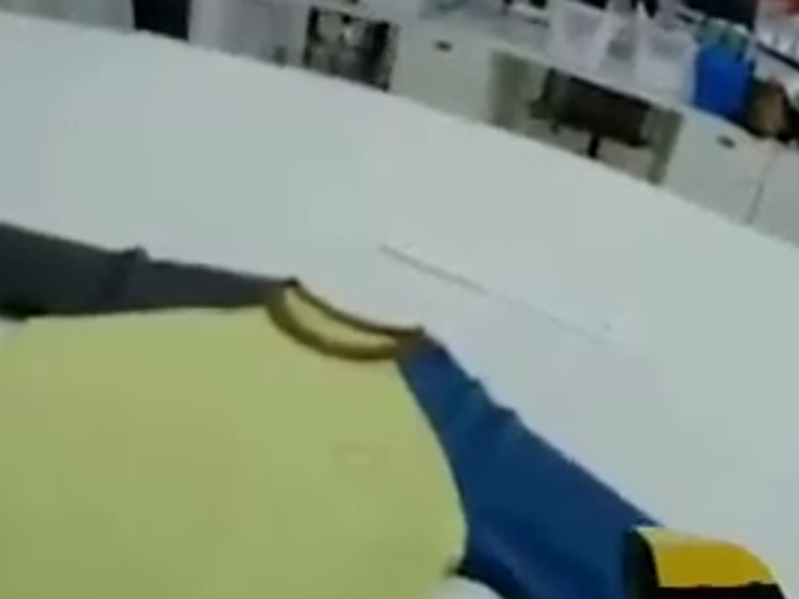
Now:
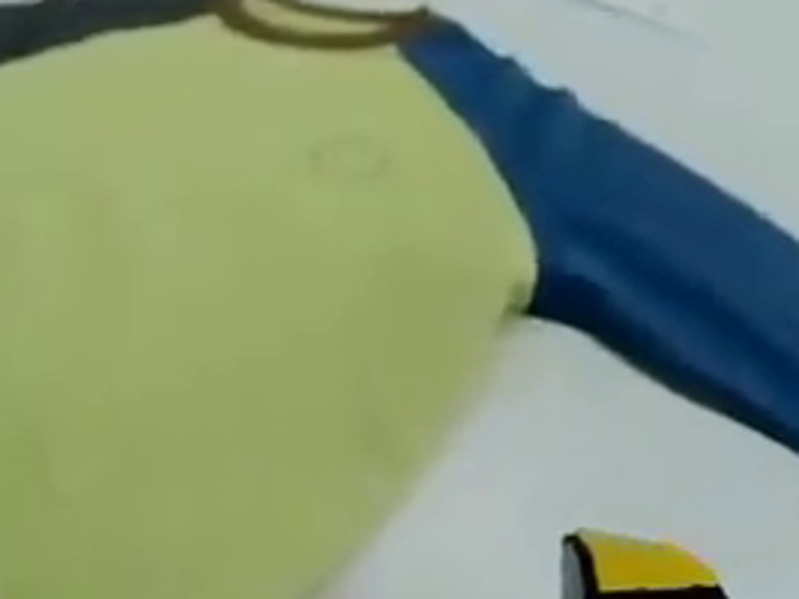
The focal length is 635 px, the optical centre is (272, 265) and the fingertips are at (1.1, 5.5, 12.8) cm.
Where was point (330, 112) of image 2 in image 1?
[343, 417]
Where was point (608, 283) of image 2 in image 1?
[512, 559]
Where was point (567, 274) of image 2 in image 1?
[486, 554]
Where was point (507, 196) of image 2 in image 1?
[454, 491]
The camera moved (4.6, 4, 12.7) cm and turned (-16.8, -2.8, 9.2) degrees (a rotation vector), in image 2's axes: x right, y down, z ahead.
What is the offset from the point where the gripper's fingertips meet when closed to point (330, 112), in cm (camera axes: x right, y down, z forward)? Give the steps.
Match in image 1: (343, 417)
Lens distortion: too large to triangulate
Depth by eye ≈ 29.2 cm
Right of the camera ≈ 2.7 cm
Down from the camera ≈ -7.2 cm
From the fingertips = (right, down, depth) - fingertips = (2.7, -7.2, 29.2) - (1.1, 5.5, 12.8) = (1.6, -12.7, 16.4) cm
Is that point where the fingertips would close? no
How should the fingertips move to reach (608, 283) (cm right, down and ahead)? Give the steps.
Match in image 1: (512, 559)
Lens distortion: too large to triangulate
Depth by eye ≈ 20.7 cm
Right of the camera ≈ 12.2 cm
Down from the camera ≈ 0.6 cm
From the fingertips = (right, down, depth) - fingertips = (12.2, 0.6, 20.7) - (1.1, 5.5, 12.8) = (11.1, -4.9, 7.9) cm
Is that point where the fingertips would close? no
